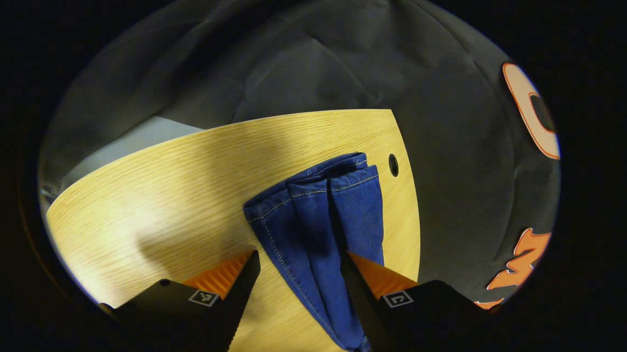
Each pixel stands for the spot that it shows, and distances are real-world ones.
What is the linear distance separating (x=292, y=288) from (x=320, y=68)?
558 millimetres

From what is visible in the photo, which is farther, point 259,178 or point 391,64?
point 391,64

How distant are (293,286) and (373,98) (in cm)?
52.3

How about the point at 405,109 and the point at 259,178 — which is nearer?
the point at 259,178

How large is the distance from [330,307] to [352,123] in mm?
329

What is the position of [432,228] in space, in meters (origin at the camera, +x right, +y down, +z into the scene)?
(0.428, 0.202, 0.484)

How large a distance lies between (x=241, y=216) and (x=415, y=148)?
492 mm

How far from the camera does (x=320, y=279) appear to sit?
170mm

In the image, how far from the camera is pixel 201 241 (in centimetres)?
11.1

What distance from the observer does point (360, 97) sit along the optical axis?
456 mm

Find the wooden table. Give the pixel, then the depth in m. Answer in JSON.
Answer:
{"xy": [170, 200], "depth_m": 0.100}

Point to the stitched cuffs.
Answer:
[333,173]

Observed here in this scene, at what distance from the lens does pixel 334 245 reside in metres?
0.186

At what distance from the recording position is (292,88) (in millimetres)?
495

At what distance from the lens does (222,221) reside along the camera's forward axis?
128mm

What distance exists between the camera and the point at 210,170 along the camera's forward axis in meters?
0.128

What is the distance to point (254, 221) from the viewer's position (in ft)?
0.465

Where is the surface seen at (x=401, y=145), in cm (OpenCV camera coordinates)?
(25.0, -10.0, 44.1)

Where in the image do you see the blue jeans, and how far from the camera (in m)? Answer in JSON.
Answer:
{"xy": [316, 221], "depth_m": 0.172}

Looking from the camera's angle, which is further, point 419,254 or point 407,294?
point 419,254
